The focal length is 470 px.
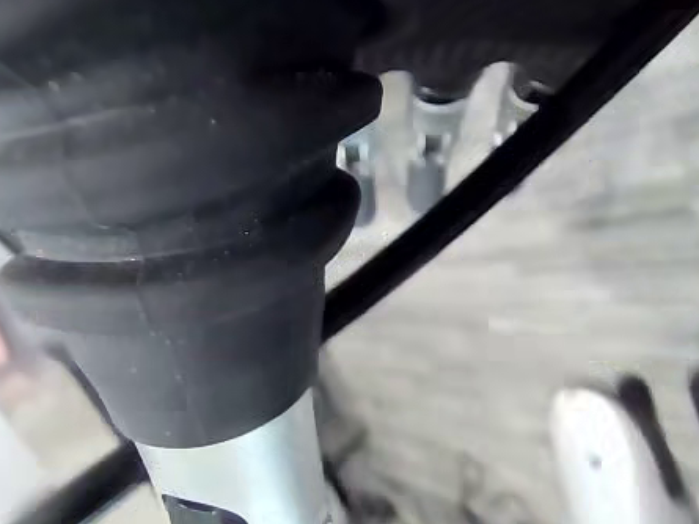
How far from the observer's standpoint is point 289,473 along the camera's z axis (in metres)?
0.078

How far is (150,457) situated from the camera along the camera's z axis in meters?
0.072

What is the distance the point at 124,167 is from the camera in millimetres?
48

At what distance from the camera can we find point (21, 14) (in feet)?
0.130

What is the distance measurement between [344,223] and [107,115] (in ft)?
0.111

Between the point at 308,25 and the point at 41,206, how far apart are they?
0.111ft

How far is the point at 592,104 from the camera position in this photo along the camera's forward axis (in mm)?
96

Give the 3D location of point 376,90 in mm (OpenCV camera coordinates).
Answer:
(4, -24, 66)

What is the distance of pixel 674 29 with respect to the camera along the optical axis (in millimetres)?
92

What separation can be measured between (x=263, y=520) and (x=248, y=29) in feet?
0.238

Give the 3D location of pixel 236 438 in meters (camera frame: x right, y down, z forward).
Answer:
(-0.016, 0.026, 0.071)

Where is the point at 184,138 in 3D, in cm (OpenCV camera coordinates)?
(-1.6, -1.2, 4.8)

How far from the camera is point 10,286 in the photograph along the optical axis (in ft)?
0.198

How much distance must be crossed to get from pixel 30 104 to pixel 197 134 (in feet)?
0.051

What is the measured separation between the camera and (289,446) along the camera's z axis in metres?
0.076

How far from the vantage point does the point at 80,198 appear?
4.9 cm
